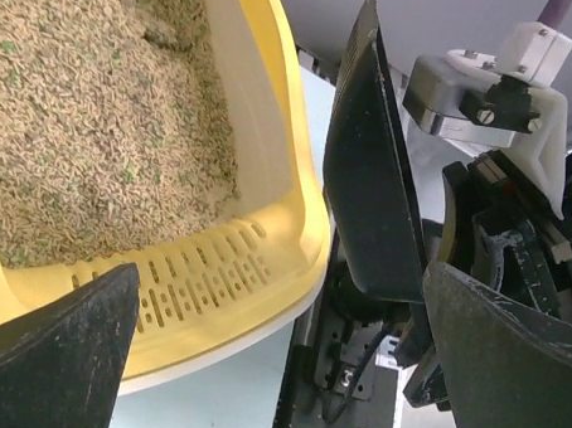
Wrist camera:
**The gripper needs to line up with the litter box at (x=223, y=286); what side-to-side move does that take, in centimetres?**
left by 4.0 cm

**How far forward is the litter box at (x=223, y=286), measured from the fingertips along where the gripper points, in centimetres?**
8.9 cm

